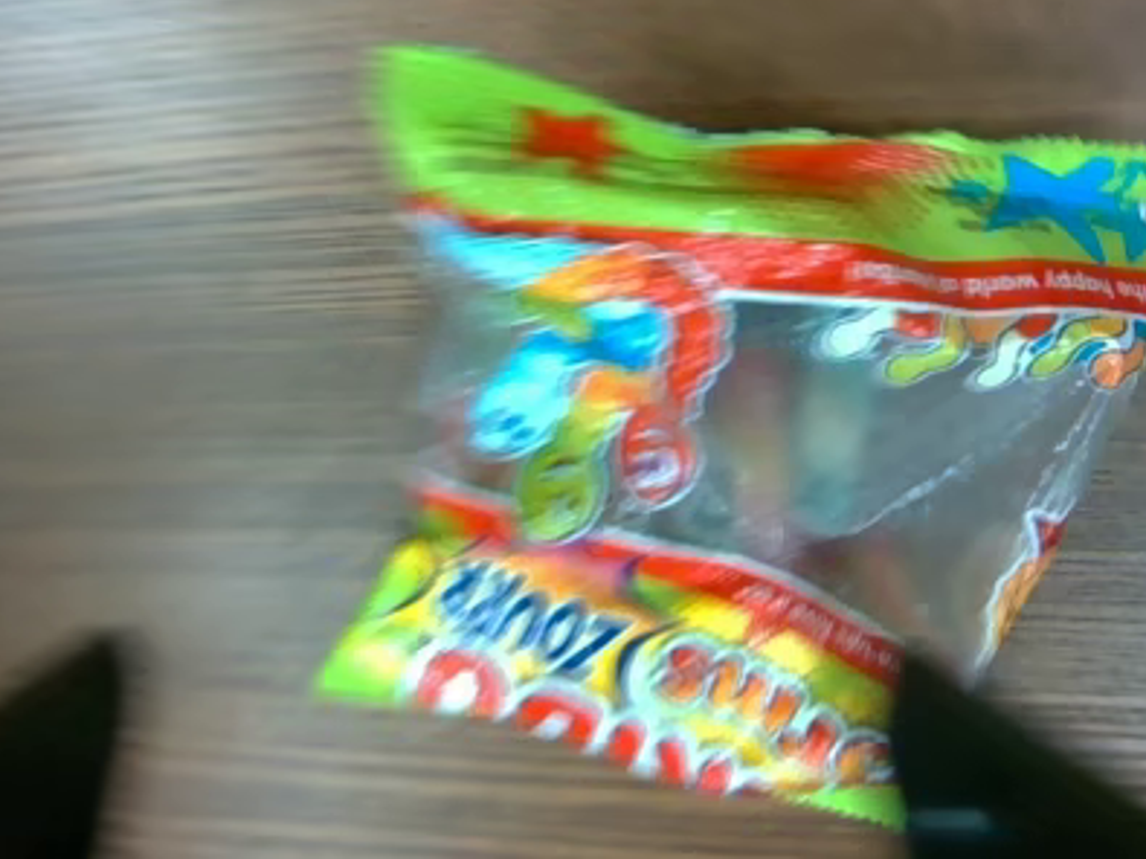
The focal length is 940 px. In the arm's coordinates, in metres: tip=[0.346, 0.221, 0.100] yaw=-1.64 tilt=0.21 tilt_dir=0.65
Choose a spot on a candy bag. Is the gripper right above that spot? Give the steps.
Candy bag: pixel (674, 428)
Going straight down, the gripper lands at: (566, 405)
Error right in the picture ~ 0.020 m
Error up in the picture ~ -0.005 m
Picture right, in the arm's axes = (cos(yaw), sin(yaw)) = (cos(-1.64), sin(-1.64)) = (-0.069, -0.998)
Picture up, in the arm's axes = (-sin(yaw), cos(yaw)) = (0.998, -0.069)
Move = error right * picture right + error up * picture up = 0.020 * (-0.069, -0.998) + (-0.005) * (0.998, -0.069) = (-0.006, -0.020) m
Target = tip + move = (0.346, 0.221) + (-0.006, -0.020) = (0.340, 0.201) m
Length of the move = sqrt((-0.006)**2 + (-0.020)**2) = 0.021 m
Lined up (within 0.02 m)? 0.021 >= 0.02, so no
